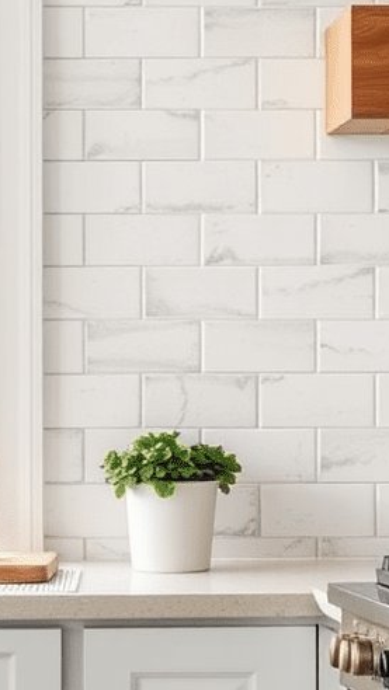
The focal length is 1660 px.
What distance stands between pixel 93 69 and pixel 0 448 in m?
0.78

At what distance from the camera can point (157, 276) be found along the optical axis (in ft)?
10.9

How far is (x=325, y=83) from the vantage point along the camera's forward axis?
332cm

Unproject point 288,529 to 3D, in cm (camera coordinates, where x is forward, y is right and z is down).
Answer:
(331, 19, 37)

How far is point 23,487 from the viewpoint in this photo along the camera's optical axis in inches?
130

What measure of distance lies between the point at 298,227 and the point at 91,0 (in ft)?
2.02

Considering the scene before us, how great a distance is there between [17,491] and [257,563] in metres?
0.50

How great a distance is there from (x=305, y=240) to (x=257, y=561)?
25.5 inches

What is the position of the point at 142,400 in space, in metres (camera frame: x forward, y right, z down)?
(3.32, -0.10, 0.11)

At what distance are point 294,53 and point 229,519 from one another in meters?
0.94

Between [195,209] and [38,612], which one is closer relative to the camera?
[38,612]

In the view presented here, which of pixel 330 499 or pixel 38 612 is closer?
pixel 38 612

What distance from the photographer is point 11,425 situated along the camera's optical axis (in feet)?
10.8

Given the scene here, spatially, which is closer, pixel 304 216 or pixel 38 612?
pixel 38 612

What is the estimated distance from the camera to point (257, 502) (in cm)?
331

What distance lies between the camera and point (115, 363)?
131 inches

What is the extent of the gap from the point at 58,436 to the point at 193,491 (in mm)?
377

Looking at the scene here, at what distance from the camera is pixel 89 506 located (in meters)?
3.31

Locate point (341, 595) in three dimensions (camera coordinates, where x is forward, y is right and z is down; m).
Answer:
(2.61, 0.23, 0.39)

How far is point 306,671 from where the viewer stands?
9.13ft

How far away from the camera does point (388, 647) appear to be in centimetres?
244
